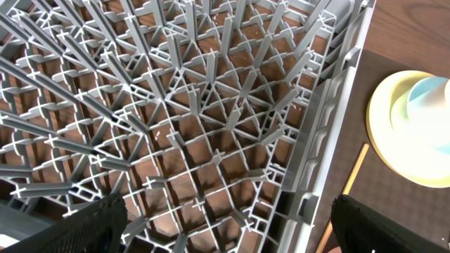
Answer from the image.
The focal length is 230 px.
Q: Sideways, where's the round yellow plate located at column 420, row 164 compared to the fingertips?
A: Right by 30.1 cm
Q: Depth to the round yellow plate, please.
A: ~35.1 cm
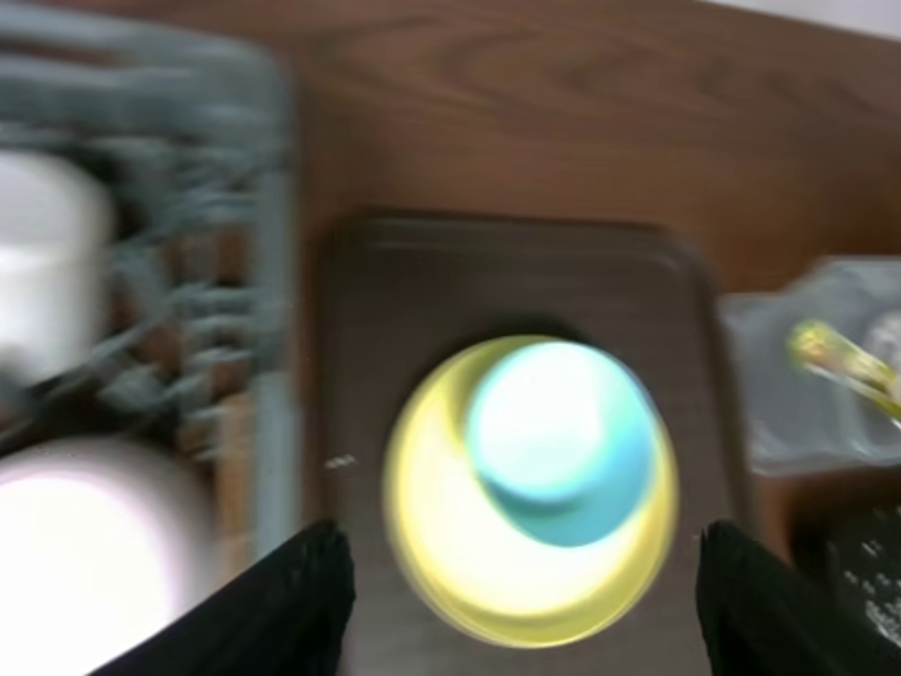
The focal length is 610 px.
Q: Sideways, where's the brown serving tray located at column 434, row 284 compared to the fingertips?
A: Left by 5.4 cm
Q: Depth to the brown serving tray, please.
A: ~40.2 cm
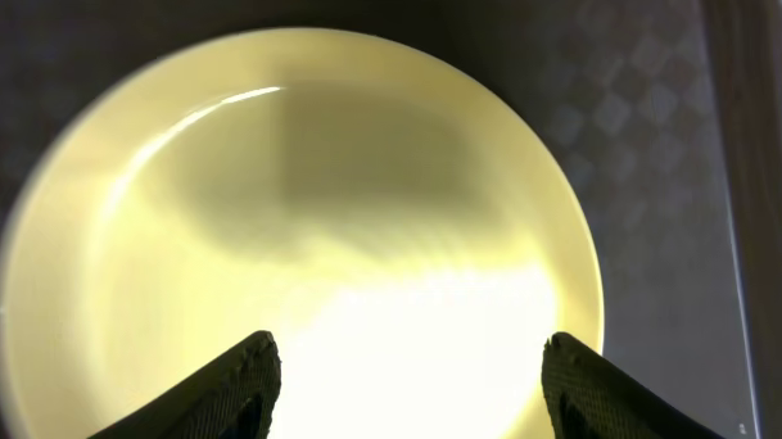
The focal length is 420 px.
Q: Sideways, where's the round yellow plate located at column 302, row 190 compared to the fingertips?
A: Left by 3.5 cm
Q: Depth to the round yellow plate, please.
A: ~14.4 cm
